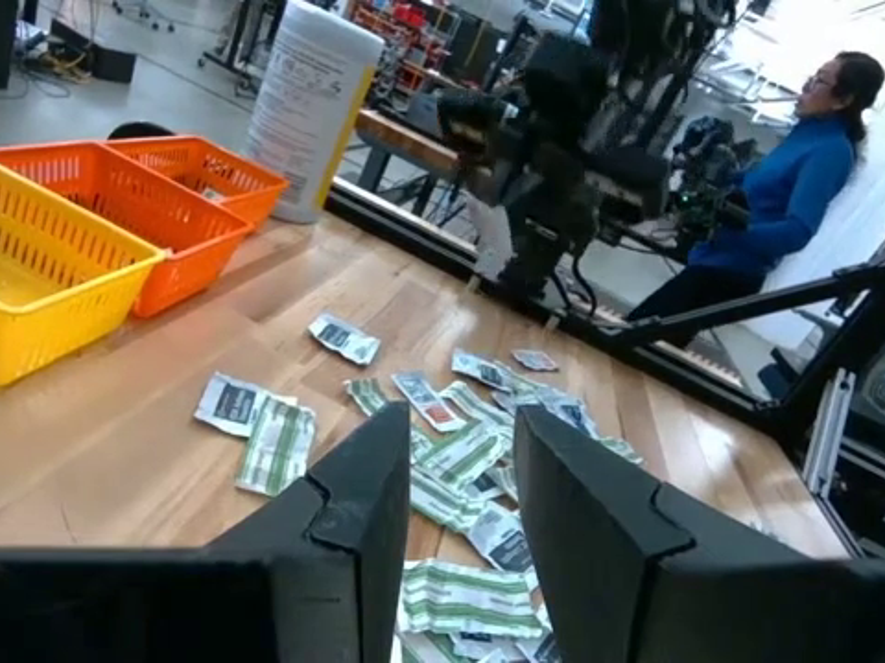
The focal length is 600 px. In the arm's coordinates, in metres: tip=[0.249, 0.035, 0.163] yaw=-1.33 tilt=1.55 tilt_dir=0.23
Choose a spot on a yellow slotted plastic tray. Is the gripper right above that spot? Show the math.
Yellow slotted plastic tray: pixel (45, 269)
Going straight down, the gripper lands: below the image
Gap right in the image ≈ -0.208 m
Gap up in the image ≈ 0.272 m
Image right, in the arm's axes = (cos(yaw), sin(yaw)) = (cos(-1.33), sin(-1.33)) = (0.238, -0.971)
Image up, in the arm's axes = (-sin(yaw), cos(yaw)) = (0.971, 0.238)
Move = gap right × image right + gap up × image up = -0.208 × (0.238, -0.971) + 0.272 × (0.971, 0.238) = (0.215, 0.267) m
Goal = tip + move = (0.249, 0.035) + (0.215, 0.267) = (0.464, 0.302) m
Length of the move = √(0.215² + 0.267²) = 0.343 m
Lined up (within 0.02 m)? 0.343 ≥ 0.02, so no
